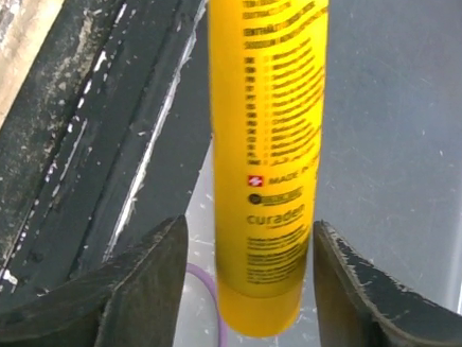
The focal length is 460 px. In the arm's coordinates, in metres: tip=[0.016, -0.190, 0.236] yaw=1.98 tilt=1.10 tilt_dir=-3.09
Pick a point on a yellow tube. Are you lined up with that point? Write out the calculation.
Yellow tube: at (267, 1)
Spot straight below the gripper: (249, 227)
Error right in the picture ≈ -0.035 m (measured parallel to the ground, though from here the point appears right of the landing spot)
Error up in the picture ≈ 0.042 m
Picture right, in the arm's axes = (cos(yaw), sin(yaw)) = (cos(1.98), sin(1.98)) = (-0.398, 0.917)
Picture up, in the arm's axes = (-sin(yaw), cos(yaw)) = (-0.917, -0.398)
Move = error right × picture right + error up × picture up = -0.035 × (-0.398, 0.917) + 0.042 × (-0.917, -0.398) = (-0.025, -0.049) m
New position = tip + move = (0.016, -0.190) + (-0.025, -0.049) = (-0.009, -0.239) m
Distance to move = √((-0.025)² + (-0.049)²) = 0.055 m
Lined up (within 0.02 m)? 0.055 ≥ 0.02, so no
